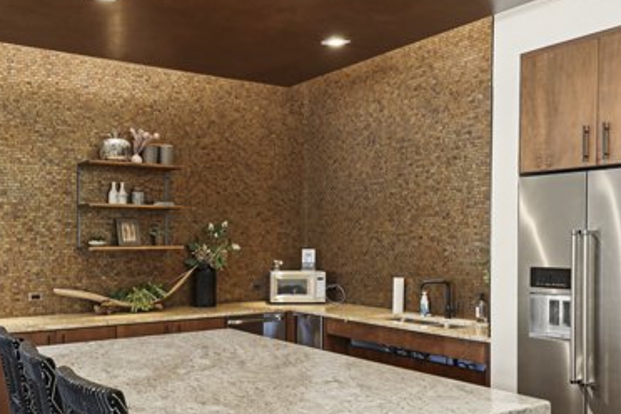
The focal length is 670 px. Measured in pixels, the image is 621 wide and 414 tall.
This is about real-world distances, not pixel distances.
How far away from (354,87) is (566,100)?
2384 mm

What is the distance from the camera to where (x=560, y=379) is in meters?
3.61

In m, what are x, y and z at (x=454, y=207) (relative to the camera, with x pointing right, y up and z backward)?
(1.01, -0.01, -4.89)

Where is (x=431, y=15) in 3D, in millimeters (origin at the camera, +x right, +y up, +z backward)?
(641, 1026, -3742)

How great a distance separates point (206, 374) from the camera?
2.56m

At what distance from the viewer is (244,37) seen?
402 cm

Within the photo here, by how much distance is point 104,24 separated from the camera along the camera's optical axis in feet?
12.2

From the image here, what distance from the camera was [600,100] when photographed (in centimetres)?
353

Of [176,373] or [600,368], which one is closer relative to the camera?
[176,373]

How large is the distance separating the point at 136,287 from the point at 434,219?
2.37 metres

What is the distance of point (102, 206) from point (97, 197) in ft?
0.71

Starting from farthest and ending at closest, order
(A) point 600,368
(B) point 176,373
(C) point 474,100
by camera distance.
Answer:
(C) point 474,100, (A) point 600,368, (B) point 176,373

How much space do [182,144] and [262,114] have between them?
89 cm

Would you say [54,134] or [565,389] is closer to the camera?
[565,389]

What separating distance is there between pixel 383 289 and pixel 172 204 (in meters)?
1.83

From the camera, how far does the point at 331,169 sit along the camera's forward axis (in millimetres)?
6058

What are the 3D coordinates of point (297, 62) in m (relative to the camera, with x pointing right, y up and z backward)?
(-0.09, 0.98, -4.60)

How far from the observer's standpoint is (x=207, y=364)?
109 inches

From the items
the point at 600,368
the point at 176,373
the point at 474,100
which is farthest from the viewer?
the point at 474,100

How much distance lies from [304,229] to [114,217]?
1887mm

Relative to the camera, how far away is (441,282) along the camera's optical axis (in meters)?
4.92

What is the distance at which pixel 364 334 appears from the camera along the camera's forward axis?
4.77 metres
